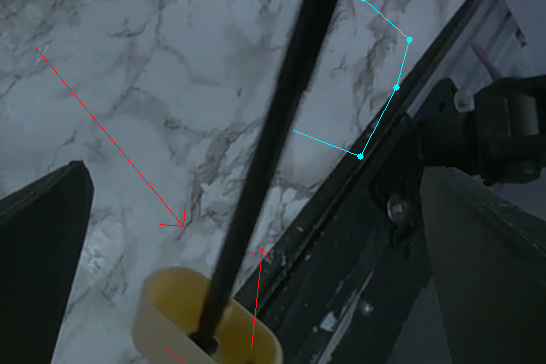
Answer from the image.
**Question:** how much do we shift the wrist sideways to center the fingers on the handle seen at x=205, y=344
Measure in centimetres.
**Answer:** 2.0 cm to the left.

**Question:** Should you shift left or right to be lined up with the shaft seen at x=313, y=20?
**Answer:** Right!

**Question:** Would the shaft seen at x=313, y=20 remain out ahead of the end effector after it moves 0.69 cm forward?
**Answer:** Yes

